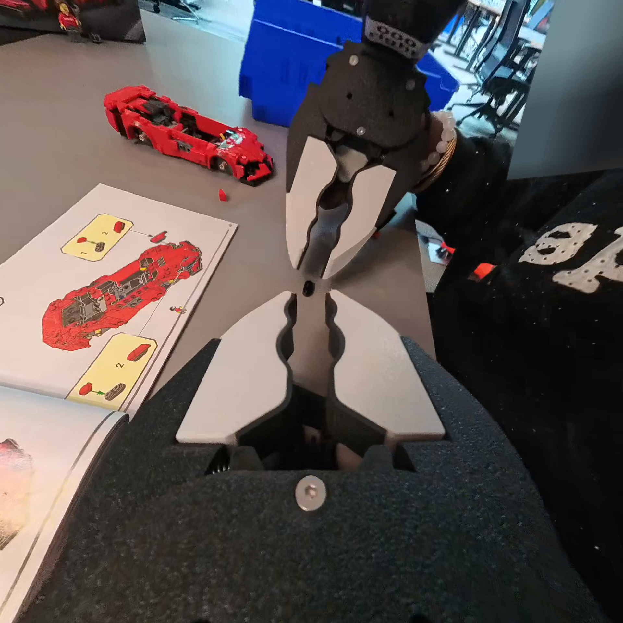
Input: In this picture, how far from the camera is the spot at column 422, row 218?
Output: about 34.3cm
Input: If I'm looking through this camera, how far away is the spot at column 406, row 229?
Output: about 31.3cm
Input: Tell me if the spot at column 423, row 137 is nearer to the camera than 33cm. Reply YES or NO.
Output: YES
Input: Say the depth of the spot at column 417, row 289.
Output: about 25.7cm
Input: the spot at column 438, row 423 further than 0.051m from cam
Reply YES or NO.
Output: YES
